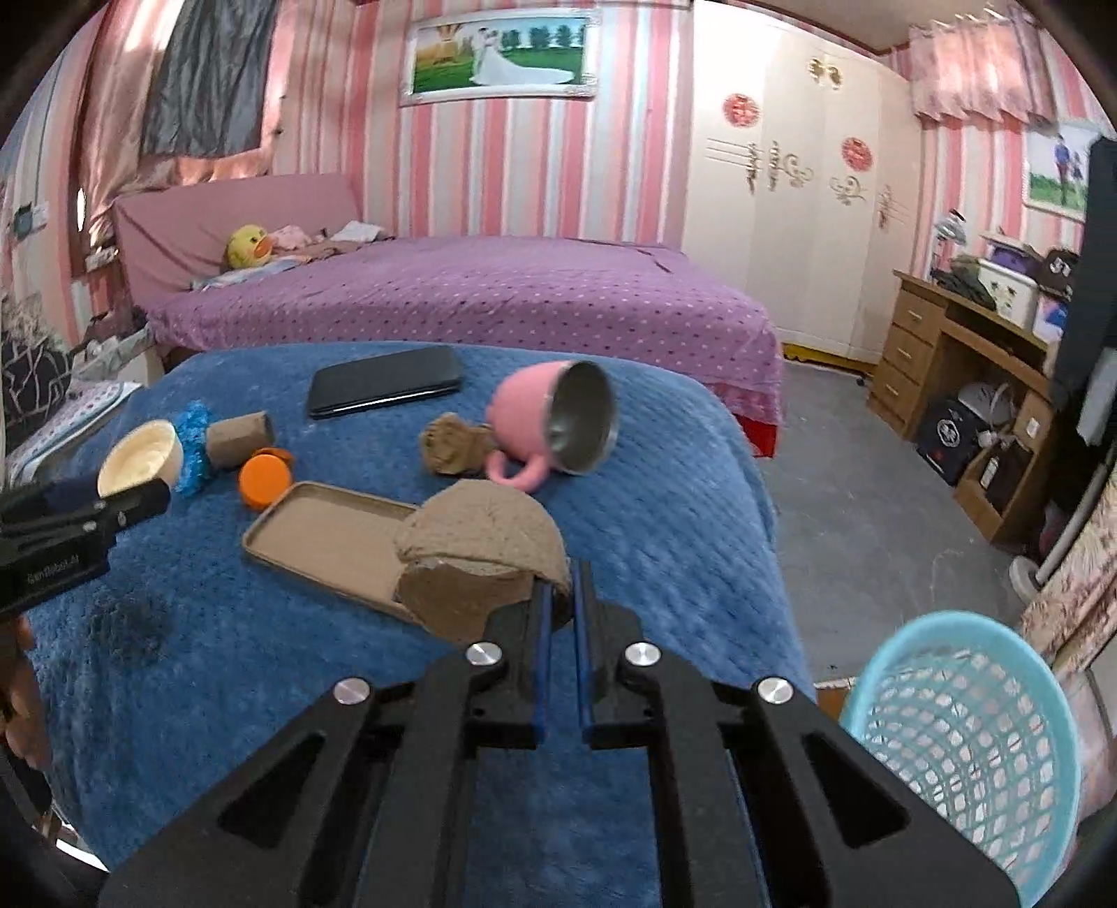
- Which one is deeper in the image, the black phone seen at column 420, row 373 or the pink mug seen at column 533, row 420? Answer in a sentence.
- Between the pink mug seen at column 533, row 420 and the black phone seen at column 420, row 373, the greater distance from the camera belongs to the black phone.
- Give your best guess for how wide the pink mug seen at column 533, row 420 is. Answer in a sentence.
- The pink mug seen at column 533, row 420 is approximately 92 millimetres in width.
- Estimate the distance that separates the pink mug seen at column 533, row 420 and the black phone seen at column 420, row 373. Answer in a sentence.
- The actual distance between the pink mug seen at column 533, row 420 and the black phone seen at column 420, row 373 is close to 181 millimetres.
